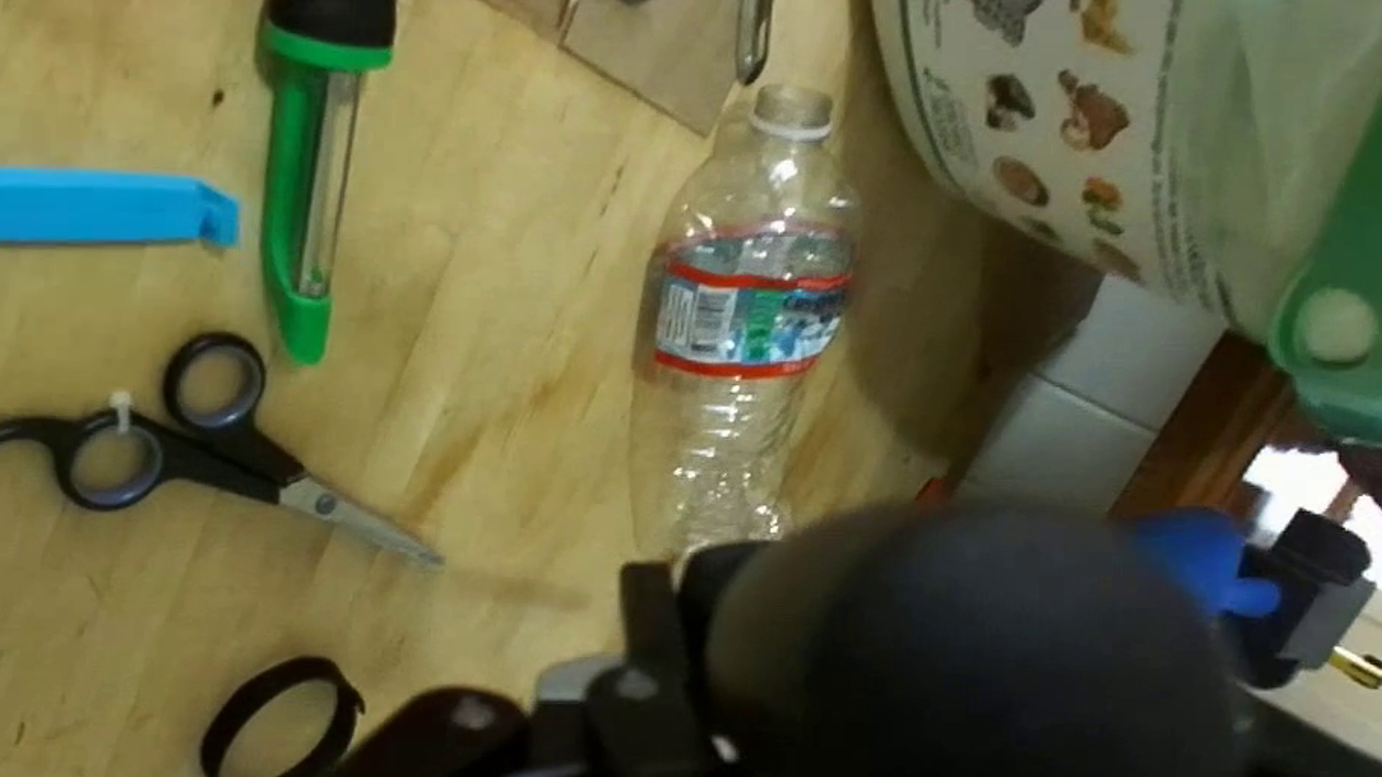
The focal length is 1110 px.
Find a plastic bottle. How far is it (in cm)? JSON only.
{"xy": [759, 229], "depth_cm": 37.7}
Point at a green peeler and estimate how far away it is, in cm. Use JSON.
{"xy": [328, 28], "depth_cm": 25.2}
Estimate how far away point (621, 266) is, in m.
0.396
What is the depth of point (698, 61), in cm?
36.9
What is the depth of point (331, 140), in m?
0.273
